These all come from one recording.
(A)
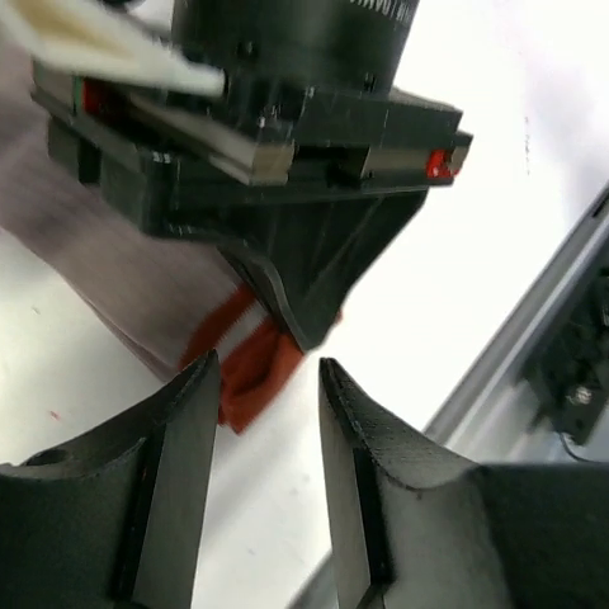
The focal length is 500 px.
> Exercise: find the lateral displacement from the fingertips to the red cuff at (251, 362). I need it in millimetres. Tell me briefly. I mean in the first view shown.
About 8 millimetres to the left.
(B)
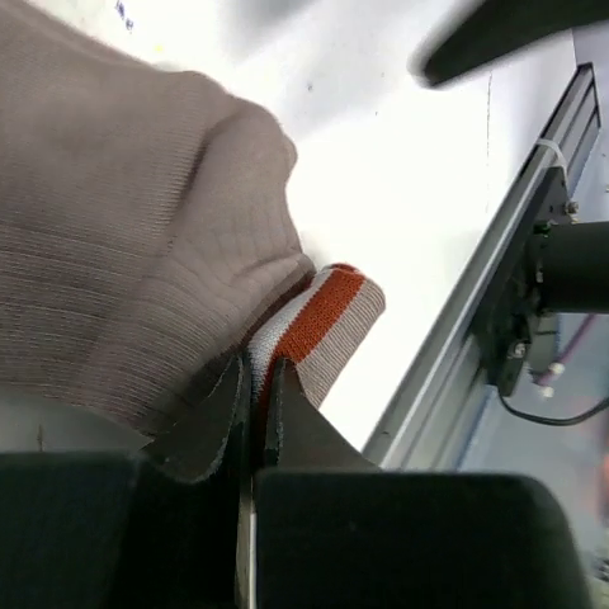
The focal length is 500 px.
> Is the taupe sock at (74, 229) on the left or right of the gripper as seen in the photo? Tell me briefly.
Left.
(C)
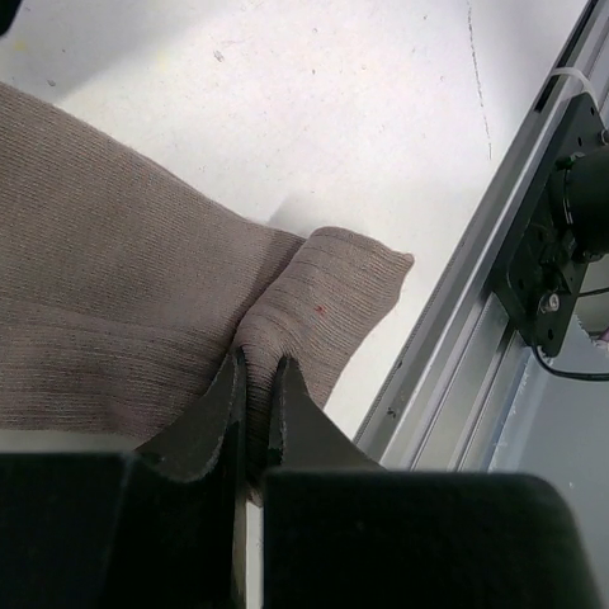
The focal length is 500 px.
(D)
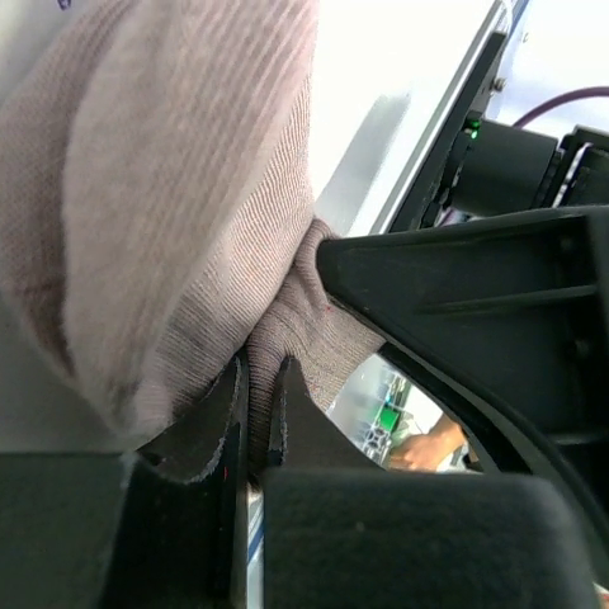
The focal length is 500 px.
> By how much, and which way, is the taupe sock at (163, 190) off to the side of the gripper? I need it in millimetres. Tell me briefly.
From here, 16 millimetres to the left.
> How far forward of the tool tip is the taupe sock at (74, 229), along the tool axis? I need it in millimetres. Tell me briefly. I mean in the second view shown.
6 millimetres or so.
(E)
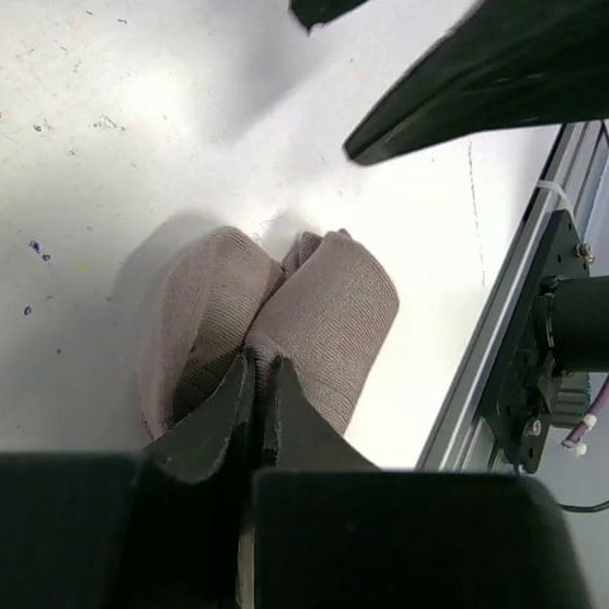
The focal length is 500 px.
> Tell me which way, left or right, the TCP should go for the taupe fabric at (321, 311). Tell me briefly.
Right, I think.
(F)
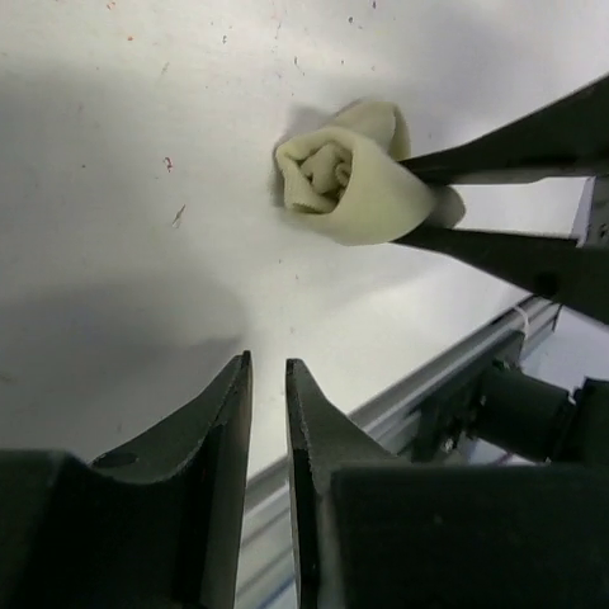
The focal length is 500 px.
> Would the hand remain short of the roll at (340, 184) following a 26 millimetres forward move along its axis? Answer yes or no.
Yes
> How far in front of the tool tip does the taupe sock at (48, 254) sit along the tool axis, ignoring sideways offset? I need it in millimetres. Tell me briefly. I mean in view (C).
About 8 millimetres along the axis.
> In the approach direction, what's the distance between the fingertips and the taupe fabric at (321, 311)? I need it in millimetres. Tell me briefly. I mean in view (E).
Estimated 16 millimetres.
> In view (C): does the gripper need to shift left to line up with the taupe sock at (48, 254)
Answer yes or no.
Yes
